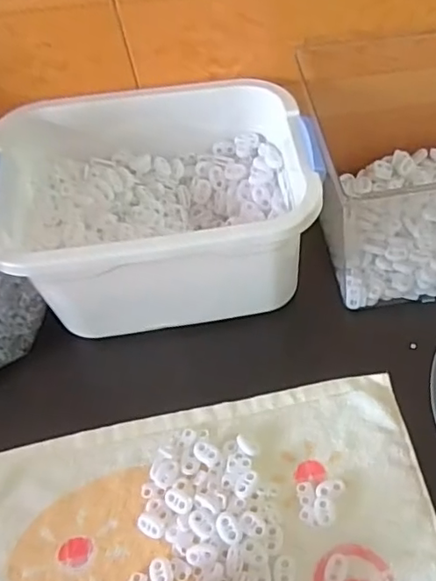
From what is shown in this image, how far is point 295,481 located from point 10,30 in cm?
41.4

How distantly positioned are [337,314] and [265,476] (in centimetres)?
17.4

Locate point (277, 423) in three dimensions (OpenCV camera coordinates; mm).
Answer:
(49, 109, 439)

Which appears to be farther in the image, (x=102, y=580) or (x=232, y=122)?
(x=232, y=122)

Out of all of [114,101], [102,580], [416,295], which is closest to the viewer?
[102,580]

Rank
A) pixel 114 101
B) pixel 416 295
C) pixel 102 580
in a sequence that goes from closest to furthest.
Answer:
pixel 102 580 < pixel 416 295 < pixel 114 101

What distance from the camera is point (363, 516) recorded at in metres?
0.375

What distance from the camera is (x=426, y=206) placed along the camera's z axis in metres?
0.550

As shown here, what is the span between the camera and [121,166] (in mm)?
564

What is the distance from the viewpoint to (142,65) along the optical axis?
0.535m

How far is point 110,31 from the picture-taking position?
0.512 m

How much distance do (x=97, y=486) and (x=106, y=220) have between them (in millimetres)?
219

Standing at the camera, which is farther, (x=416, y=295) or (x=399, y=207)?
(x=399, y=207)

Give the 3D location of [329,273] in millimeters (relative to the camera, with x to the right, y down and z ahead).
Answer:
(106, -13, 522)

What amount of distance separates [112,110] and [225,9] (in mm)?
129

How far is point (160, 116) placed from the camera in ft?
1.832

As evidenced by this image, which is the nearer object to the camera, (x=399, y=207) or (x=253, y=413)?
(x=253, y=413)

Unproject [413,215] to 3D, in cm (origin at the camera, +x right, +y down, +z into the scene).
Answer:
(19.4, -7.2, 54.5)

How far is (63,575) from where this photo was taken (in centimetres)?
38.5

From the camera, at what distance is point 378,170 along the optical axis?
0.587 m

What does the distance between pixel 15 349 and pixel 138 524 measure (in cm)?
20.3

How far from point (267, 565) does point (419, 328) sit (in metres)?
0.265

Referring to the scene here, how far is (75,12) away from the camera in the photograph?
19.69 inches
